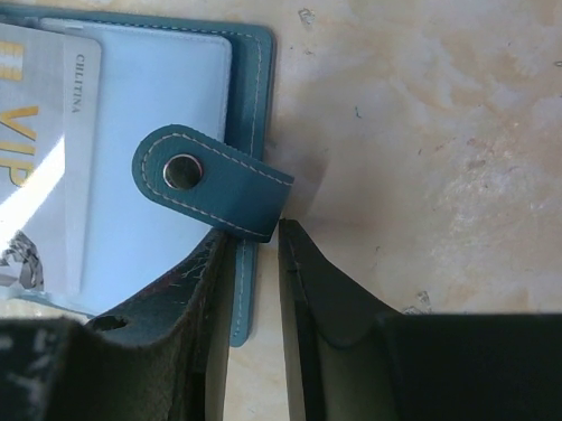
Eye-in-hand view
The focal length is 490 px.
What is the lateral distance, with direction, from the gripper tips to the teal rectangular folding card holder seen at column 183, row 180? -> Left: 19 mm
